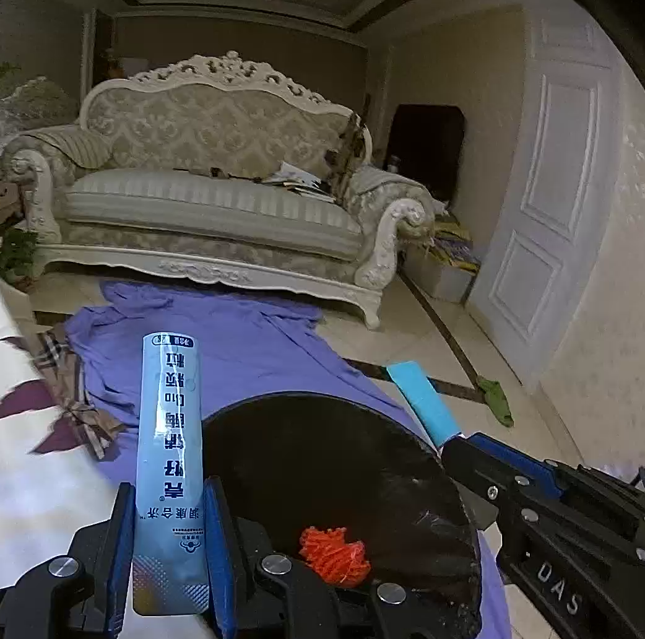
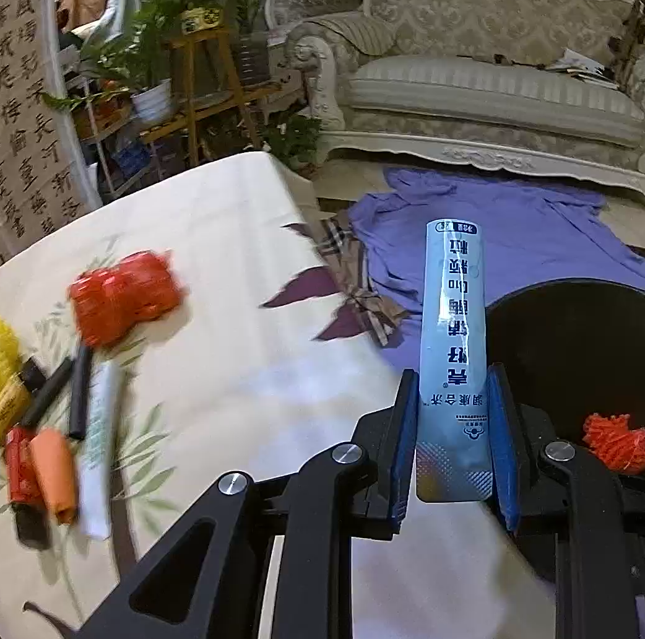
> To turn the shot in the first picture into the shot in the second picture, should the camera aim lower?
Yes
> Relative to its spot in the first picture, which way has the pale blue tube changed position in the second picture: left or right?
Right
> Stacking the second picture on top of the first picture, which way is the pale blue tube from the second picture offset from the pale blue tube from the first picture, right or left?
Right
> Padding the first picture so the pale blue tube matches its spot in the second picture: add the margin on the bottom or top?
Bottom
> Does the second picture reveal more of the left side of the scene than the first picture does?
Yes
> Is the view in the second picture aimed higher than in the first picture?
No
